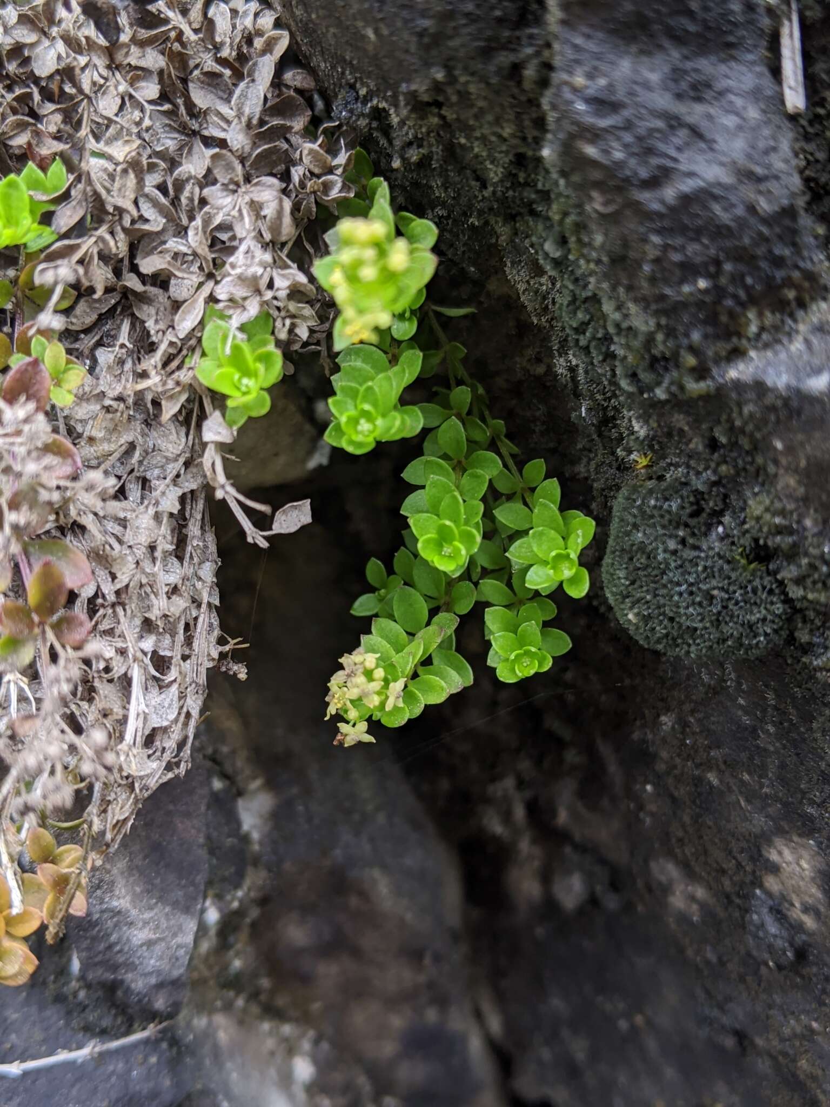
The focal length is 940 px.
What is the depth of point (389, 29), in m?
0.133
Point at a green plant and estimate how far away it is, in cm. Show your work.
Position in the image: (445, 506)
Edge pixels: (361, 152), (472, 679)
Apparent span = √((472 − 361)² + (679 − 152)²) = 539 px
Physical span ≈ 9.5 cm
Depth = focal length × physical span ÷ apparent span = 940 × 9.5 ÷ 539 = 16.6 cm
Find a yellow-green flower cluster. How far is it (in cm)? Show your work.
Position in the image: (376, 270)
Edge pixels: (343, 348), (387, 186)
Apparent span = √((387 − 343)² + (348 − 186)²) = 168 px
Physical span ≈ 2.3 cm
Depth = focal length × physical span ÷ apparent span = 940 × 2.3 ÷ 168 = 12.9 cm
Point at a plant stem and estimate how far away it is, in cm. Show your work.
Position in the image: (476, 394)
Edge pixels: (427, 306), (531, 509)
Apparent span = √((531 − 427)² + (509 − 306)²) = 228 px
Physical span ≈ 4.2 cm
Depth = focal length × physical span ÷ apparent span = 940 × 4.2 ÷ 228 = 17.3 cm
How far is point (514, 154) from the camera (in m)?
0.139
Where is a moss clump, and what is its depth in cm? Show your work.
Position in the image: (686, 577)
Edge pixels: (617, 497), (759, 654)
Apparent span = √((759 − 617)² + (654 − 497)²) = 212 px
Physical span ≈ 3.3 cm
Depth = focal length × physical span ÷ apparent span = 940 × 3.3 ÷ 212 = 14.6 cm
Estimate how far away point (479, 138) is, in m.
0.140
